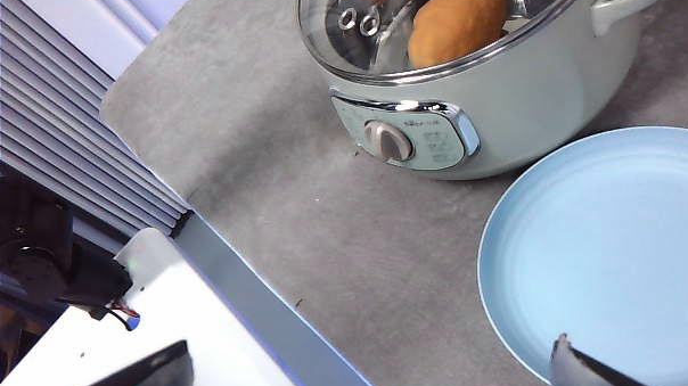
How far is the potato at (455, 22) beyond where the jaws currently end, along the gripper axis? 300 millimetres
Is the potato at (455, 22) right of the gripper or left of it? Right
